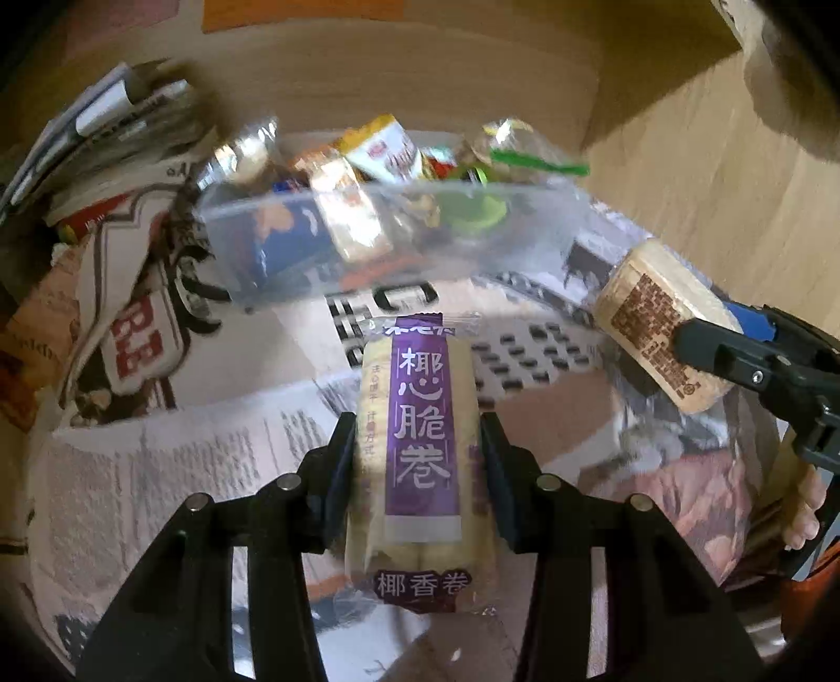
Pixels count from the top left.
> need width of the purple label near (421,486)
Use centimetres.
I'd say 2.1 centimetres.
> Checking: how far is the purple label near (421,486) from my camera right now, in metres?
Around 0.085 metres.
